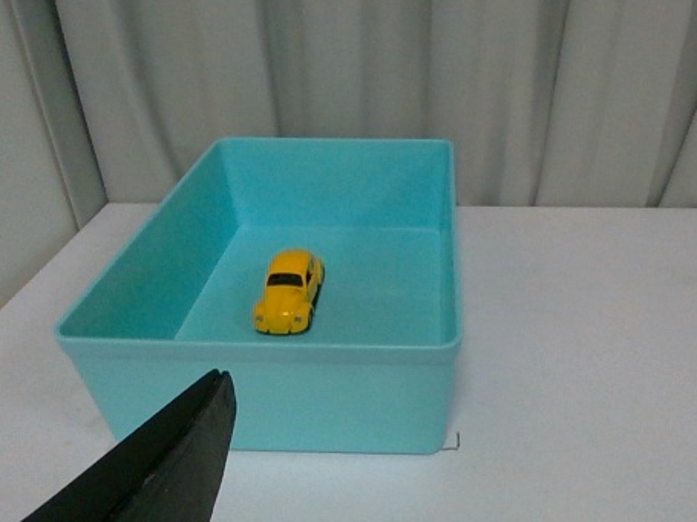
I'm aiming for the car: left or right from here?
left
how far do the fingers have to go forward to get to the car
34.6 centimeters
